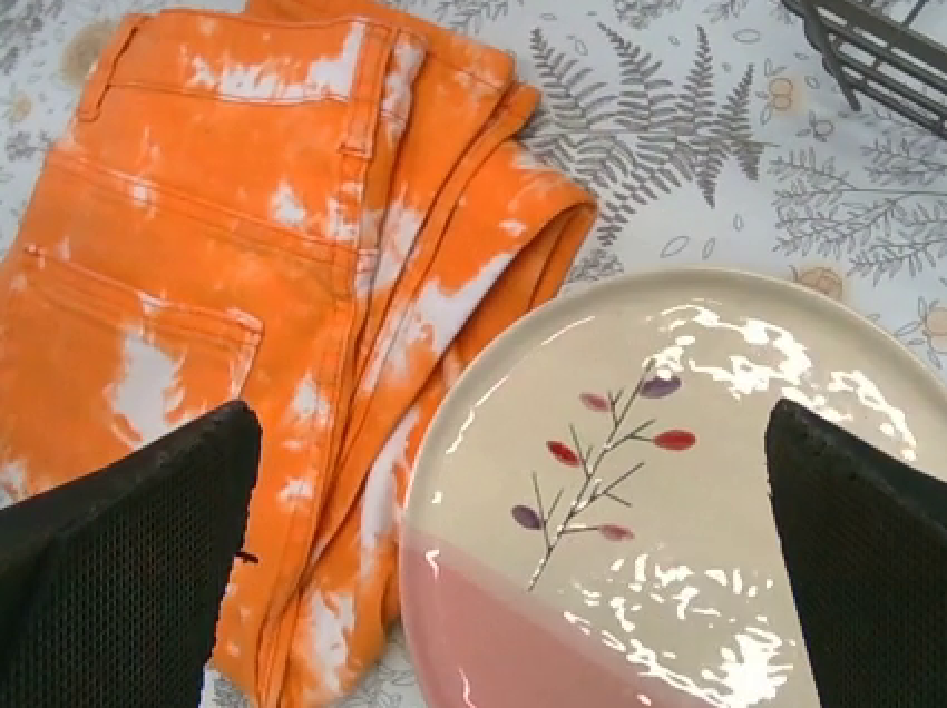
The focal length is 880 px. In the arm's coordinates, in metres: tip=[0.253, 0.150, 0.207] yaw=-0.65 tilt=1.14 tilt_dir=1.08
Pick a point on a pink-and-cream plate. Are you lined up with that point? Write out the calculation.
Pink-and-cream plate: at (696, 588)
Where the gripper would land if lowered straight down: (673, 474)
Error right in the picture ≈ 0.005 m
Error up in the picture ≈ -0.039 m
Picture right, in the arm's axes = (cos(yaw), sin(yaw)) = (cos(-0.65), sin(-0.65)) = (0.796, -0.605)
Picture up, in the arm's axes = (-sin(yaw), cos(yaw)) = (0.605, 0.796)
Move = error right * picture right + error up * picture up = 0.005 * (0.796, -0.605) + (-0.039) * (0.605, 0.796) = (-0.020, -0.034) m
Target = tip + move = (0.253, 0.150) + (-0.020, -0.034) = (0.233, 0.116) m
Length of the move = sqrt((-0.020)^2 + (-0.034)^2) = 0.039 m
Lined up (within 0.02 m)? 0.039 >= 0.02, so no
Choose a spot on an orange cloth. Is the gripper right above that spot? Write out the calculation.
Orange cloth: at (272, 277)
Where the gripper would land if lowered straight down: (673, 474)
Error right in the picture ≈ -0.159 m
Error up in the picture ≈ 0.082 m
Picture right, in the arm's axes = (cos(yaw), sin(yaw)) = (cos(-0.65), sin(-0.65)) = (0.796, -0.605)
Picture up, in the arm's axes = (-sin(yaw), cos(yaw)) = (0.605, 0.796)
Move = error right * picture right + error up * picture up = -0.159 * (0.796, -0.605) + 0.082 * (0.605, 0.796) = (-0.077, 0.161) m
Target = tip + move = (0.253, 0.150) + (-0.077, 0.161) = (0.176, 0.311) m
Length of the move = sqrt((-0.077)^2 + 0.161^2) = 0.178 m
Lined up (within 0.02 m)? 0.178 >= 0.02, so no
